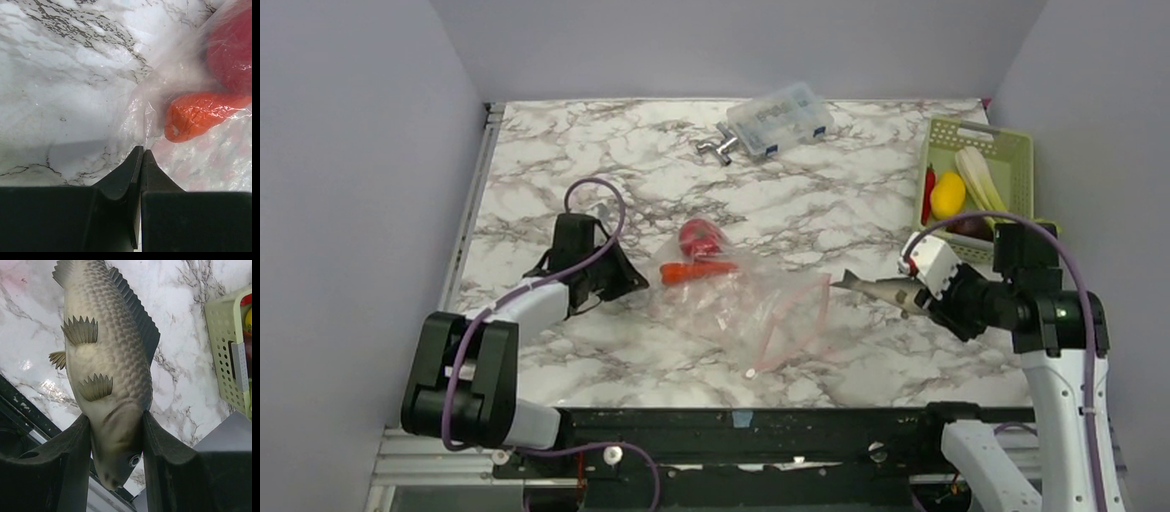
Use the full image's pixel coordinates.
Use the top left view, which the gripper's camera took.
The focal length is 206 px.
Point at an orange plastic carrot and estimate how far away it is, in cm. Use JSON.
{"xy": [201, 113], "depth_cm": 16.0}
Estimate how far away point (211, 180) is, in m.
0.251
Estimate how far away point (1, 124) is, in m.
0.117
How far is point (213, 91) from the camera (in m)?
0.174
